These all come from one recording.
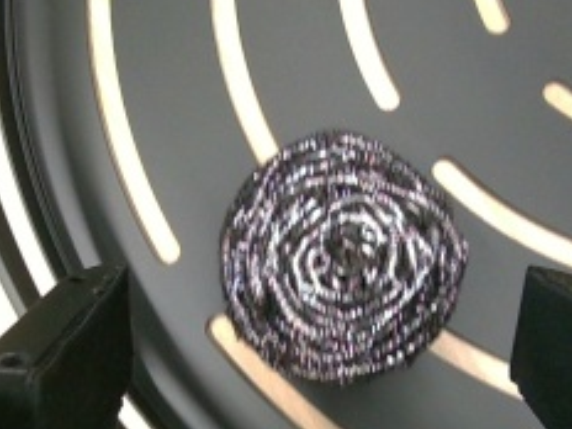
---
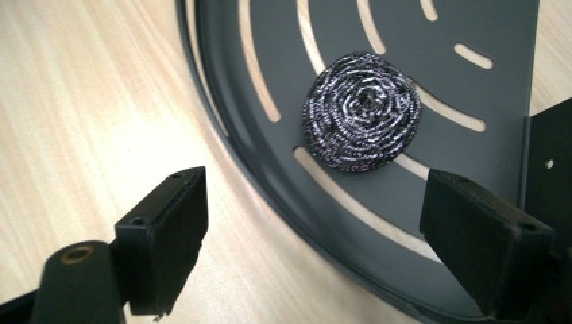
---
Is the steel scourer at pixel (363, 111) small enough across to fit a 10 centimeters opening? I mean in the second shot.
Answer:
yes
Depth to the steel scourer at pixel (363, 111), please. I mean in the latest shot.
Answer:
Roughly 14.0 centimeters.
